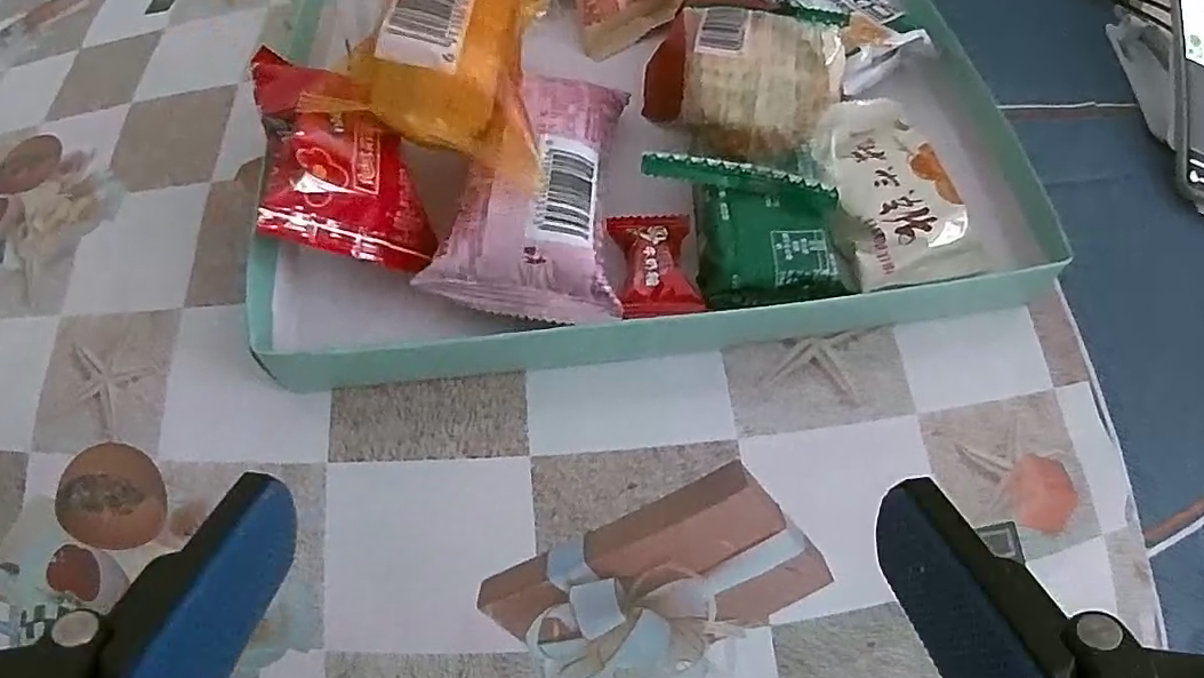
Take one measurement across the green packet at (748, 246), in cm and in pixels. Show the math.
Real span ≈ 4.7 cm
Edges: (739, 164), (756, 306)
Span in pixels = √((756 - 739)² + (306 - 164)²) = 143 px
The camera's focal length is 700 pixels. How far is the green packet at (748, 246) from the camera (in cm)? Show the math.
Depth = focal length · real span / span in pixels = 700 · 4.7 / 143 = 23.0 cm
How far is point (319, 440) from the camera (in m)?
0.214
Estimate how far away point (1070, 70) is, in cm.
31.6
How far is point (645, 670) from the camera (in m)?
0.177
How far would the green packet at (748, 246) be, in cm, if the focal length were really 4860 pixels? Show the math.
Depth = focal length · real span / span in pixels = 4860 · 4.7 / 143 = 159.7 cm
